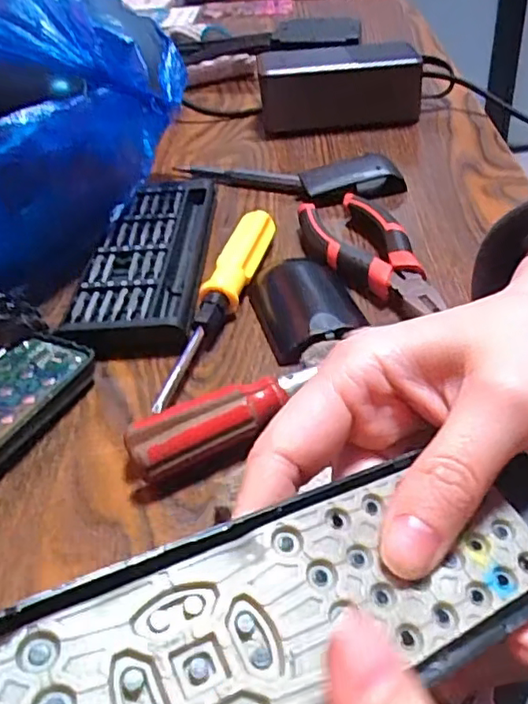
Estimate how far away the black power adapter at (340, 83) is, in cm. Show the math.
Edge pixels: (259, 95), (422, 82)
Real span across the view ≈ 13.4 cm
Apparent span = √((422 - 259)² + (95 - 82)²) = 164 px
Focal length ≈ 600 px
Distance from the camera = focal length · real span / apparent span = 600 · 13.4 / 164 = 49.0 cm
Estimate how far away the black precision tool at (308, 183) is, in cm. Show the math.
Edge pixels: (180, 172), (390, 160)
Real span across the view ≈ 14.7 cm
Apparent span = √((390 - 180)² + (172 - 160)²) = 210 px
Distance from the camera = focal length · real span / apparent span = 600 · 14.7 / 210 = 42.0 cm
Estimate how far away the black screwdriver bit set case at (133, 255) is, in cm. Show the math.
Edge pixels: (174, 181), (173, 336)
Real span across the view ≈ 8.7 cm
Apparent span = √((174 - 173)² + (336 - 181)²) = 155 px
Distance from the camera = focal length · real span / apparent span = 600 · 8.7 / 155 = 33.7 cm
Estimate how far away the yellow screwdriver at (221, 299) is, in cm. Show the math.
Edge pixels: (265, 211), (153, 414)
Real span across the view ≈ 11.9 cm
Apparent span = √((265 - 153)² + (414 - 211)²) = 232 px
Distance from the camera = focal length · real span / apparent span = 600 · 11.9 / 232 = 30.8 cm
